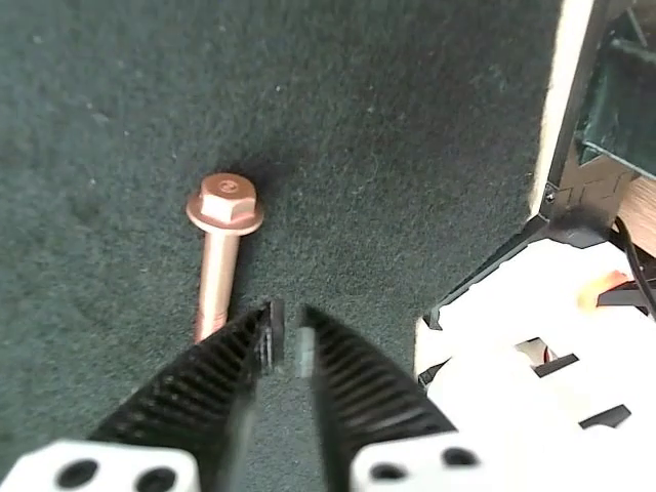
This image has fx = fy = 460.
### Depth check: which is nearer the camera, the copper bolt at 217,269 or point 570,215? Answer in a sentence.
For the copper bolt at 217,269 versus point 570,215, closer to the camera is the copper bolt at 217,269.

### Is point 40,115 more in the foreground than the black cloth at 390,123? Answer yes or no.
Yes

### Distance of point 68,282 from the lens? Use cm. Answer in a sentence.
Point 68,282 has a depth from the camera of 14.1 centimeters.

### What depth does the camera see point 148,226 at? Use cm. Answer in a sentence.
The distance from the camera to point 148,226 is 13.7 centimeters.

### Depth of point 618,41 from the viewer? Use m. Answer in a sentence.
Looking through the camera, point 618,41 is about 0.142 meters away.

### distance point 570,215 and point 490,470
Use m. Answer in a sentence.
The Euclidean distance from point 570,215 to point 490,470 measures 0.140 meters.

